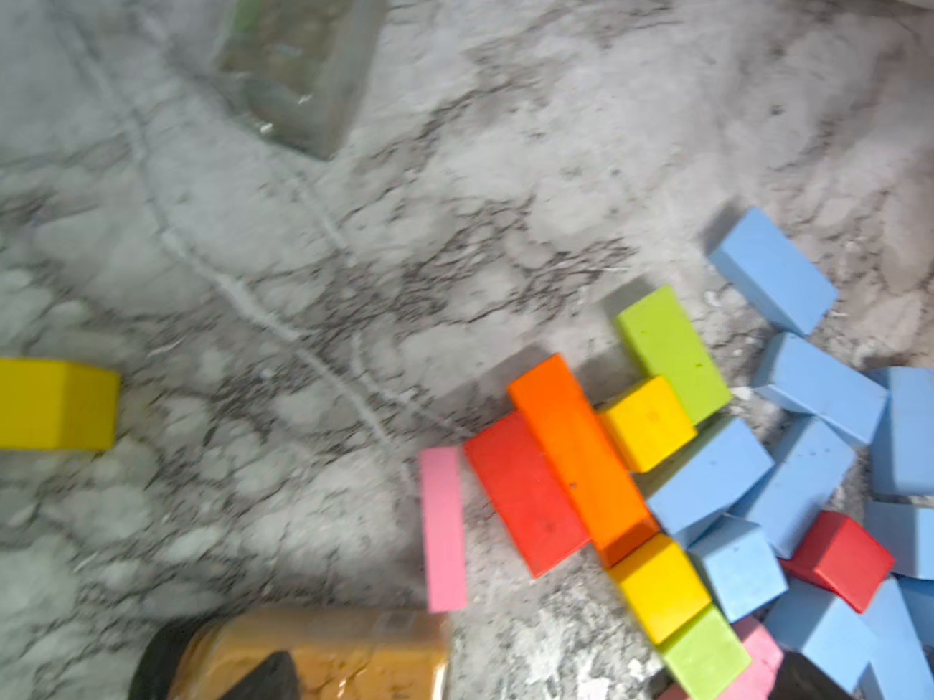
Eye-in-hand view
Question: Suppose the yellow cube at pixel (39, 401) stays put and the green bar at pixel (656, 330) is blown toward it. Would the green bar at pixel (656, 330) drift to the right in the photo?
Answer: No.

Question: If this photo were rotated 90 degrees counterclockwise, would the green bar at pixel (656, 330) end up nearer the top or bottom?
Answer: Top.

